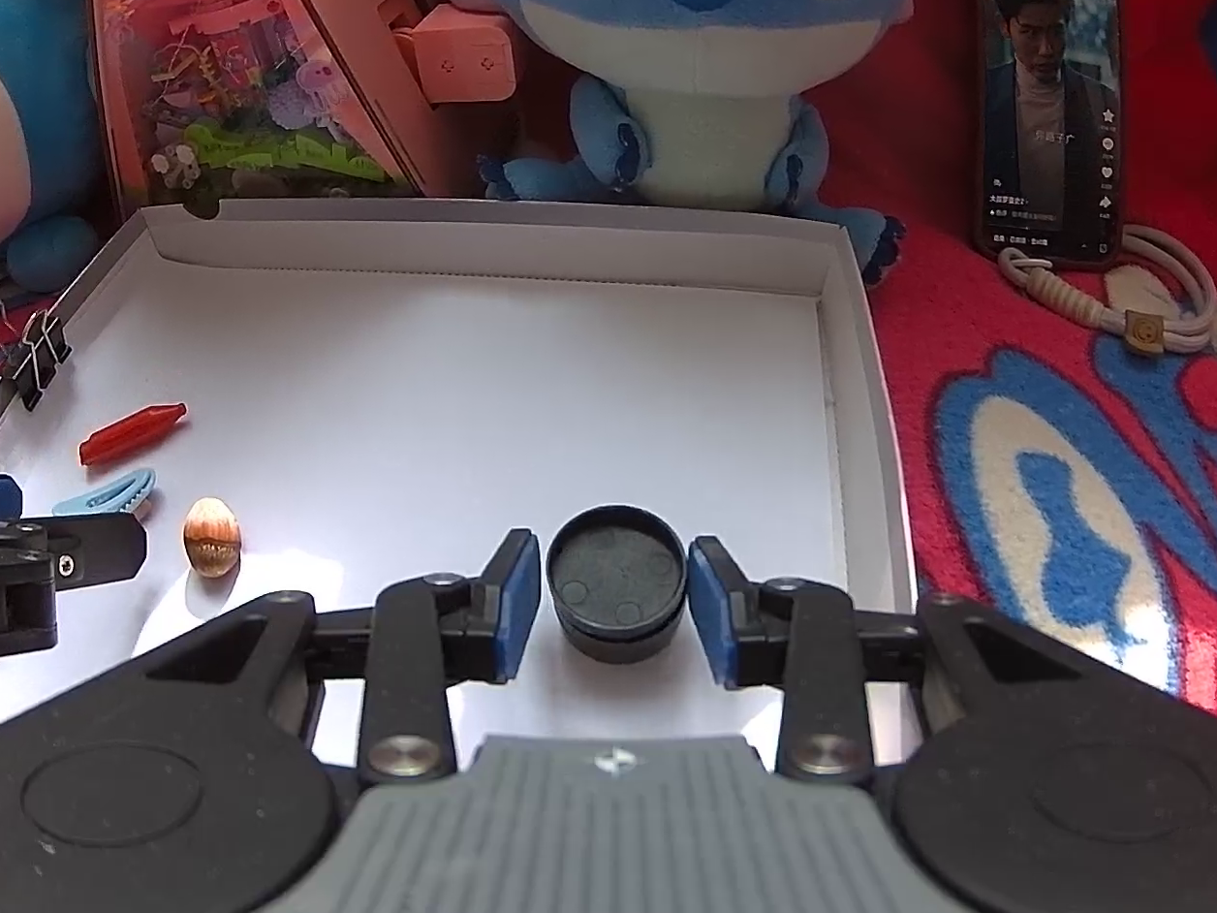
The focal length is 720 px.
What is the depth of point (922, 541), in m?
0.197
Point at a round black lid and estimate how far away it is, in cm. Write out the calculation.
Position in the image: (617, 582)
Edge pixels: (617, 505), (617, 664)
Apparent size = 664 - 505 = 159 px
True size ≈ 4.0 cm
Distance = focal length × true size / apparent size = 720 × 4.0 / 159 = 18.1 cm
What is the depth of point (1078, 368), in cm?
24.1
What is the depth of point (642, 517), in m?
0.176
